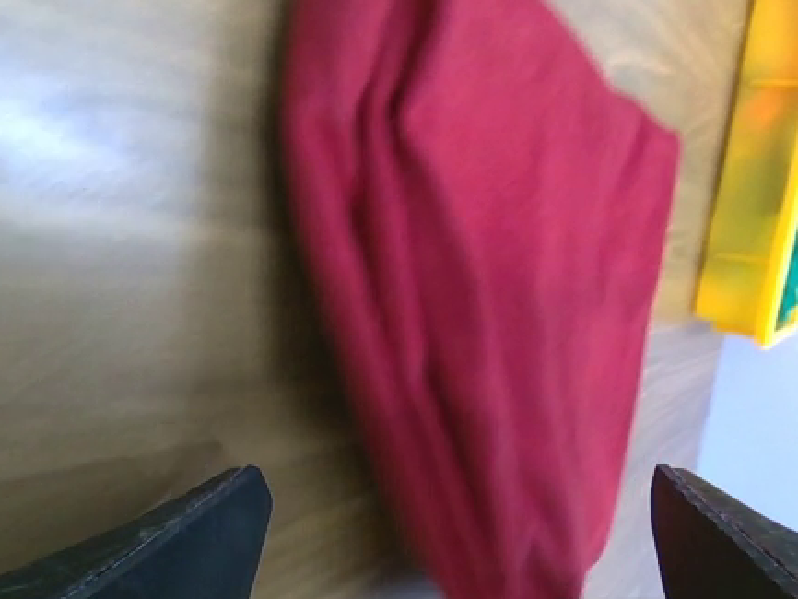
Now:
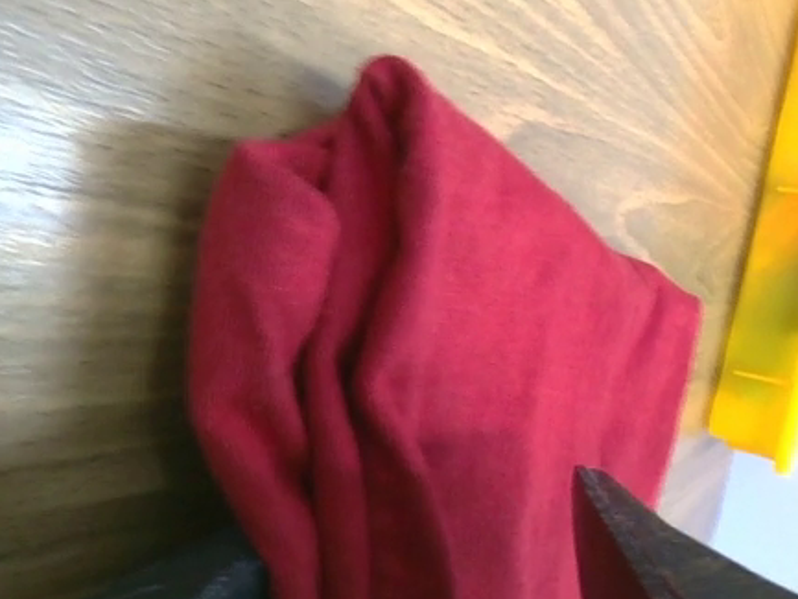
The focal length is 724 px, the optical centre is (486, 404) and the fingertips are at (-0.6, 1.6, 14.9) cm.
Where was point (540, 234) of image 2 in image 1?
[540, 33]
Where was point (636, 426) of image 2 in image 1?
[628, 241]
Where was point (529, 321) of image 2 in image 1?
[532, 110]
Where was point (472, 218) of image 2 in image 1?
[486, 6]
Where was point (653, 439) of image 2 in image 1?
[643, 256]
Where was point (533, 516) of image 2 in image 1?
[547, 282]
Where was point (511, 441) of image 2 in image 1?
[522, 208]
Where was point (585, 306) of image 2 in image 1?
[577, 107]
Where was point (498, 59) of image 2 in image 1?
out of view
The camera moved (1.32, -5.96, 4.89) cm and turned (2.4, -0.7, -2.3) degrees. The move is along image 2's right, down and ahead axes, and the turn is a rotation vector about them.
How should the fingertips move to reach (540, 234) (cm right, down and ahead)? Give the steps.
Same point in image 1: (540, 33)
Lens distortion: small
With the camera's turn undone = (540, 33) rotated by (-2.4, 0.7, 2.3) degrees = (562, 73)
Shift in y = 73 - 234 = -161 px
Pixels from centre = 73 - 404 = -331 px
Depth = (focal length · move down - pixels from centre · move ahead) / shift = (724 · (-5.96) - (-331) · 4.89) / (-161) = (-4315.04 - (-1618.59)) / (-161) = -2696.45 / (-161) = 16.7 cm
Right of the camera = (x - centre x) · depth / focal length = (540 - 486) · 16.7 / 724 = 1.2 cm
Down from the camera = (y - centre y) · depth / focal length = (234 - 404) · 16.7 / 724 = -3.9 cm
Offset = (right, down, depth) - fingertips = (1.2, -3.9, 16.7) - (-0.6, 1.6, 14.9) = (1.8, -5.5, 1.8) cm
Would the fingertips close on that exact spot? no
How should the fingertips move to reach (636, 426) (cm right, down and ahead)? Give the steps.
Same point in image 1: (628, 241)
Lens distortion: small
With the camera's turn undone = (628, 241) rotated by (-2.4, 0.7, 2.3) degrees = (642, 278)
Shift in y = 278 - 426 = -148 px
Pixels from centre = 278 - 404 = -126 px
Depth = (focal length · move down - pixels from centre · move ahead) / shift = (724 · (-5.96) - (-126) · 4.89) / (-148) = (-4315.04 - (-616.14)) / (-148) = -3698.9 / (-148) = 25.0 cm
Right of the camera = (x - centre x) · depth / focal length = (636 - 486) · 25.0 / 724 = 5.2 cm
Down from the camera = (y - centre y) · depth / focal length = (426 - 404) · 25.0 / 724 = 0.8 cm
Offset = (right, down, depth) - fingertips = (5.2, 0.8, 25.0) - (-0.6, 1.6, 14.9) = (5.8, -0.8, 10.1) cm
Would the fingertips close on that exact spot? no
